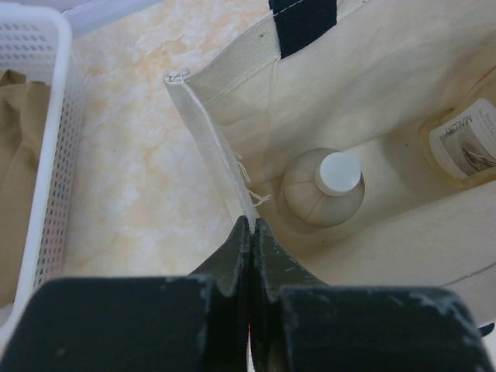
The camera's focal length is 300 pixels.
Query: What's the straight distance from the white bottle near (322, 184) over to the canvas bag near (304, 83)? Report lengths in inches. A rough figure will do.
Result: 3in
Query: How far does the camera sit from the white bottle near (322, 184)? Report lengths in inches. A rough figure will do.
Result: 9in
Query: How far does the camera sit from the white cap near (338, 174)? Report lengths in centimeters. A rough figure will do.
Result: 22cm
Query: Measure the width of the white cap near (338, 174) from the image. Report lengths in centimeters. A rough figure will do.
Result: 3cm
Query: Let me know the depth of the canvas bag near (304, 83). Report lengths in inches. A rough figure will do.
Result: 8in
